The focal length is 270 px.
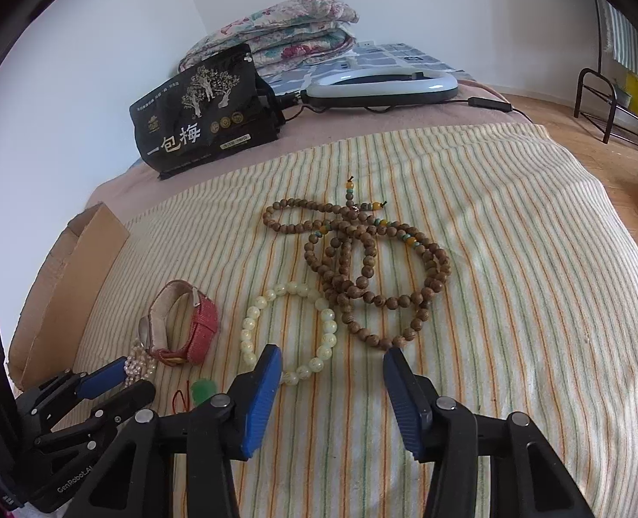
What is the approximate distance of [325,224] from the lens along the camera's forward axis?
184mm

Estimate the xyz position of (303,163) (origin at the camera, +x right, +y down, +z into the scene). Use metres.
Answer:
(-0.016, -0.097, 0.257)

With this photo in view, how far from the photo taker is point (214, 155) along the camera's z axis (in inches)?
13.78

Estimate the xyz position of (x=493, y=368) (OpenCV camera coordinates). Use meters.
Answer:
(0.086, 0.052, 0.102)

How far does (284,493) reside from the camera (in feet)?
0.296

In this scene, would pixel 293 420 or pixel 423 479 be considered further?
pixel 293 420

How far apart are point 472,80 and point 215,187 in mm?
569

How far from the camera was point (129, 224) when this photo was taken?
32.0cm

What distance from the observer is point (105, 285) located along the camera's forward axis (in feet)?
0.803

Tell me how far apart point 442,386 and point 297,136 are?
12.62 inches

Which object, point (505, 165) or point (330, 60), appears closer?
point (505, 165)

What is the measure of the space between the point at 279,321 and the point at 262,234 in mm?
81

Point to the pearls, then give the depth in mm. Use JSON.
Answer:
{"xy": [137, 361], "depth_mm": 160}

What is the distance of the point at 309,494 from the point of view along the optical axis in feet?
0.289

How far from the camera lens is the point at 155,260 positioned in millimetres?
235

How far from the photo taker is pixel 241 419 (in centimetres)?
6.7

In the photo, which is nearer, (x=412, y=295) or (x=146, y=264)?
(x=412, y=295)

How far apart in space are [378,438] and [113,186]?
73.8 cm

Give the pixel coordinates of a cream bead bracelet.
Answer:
(249,326)
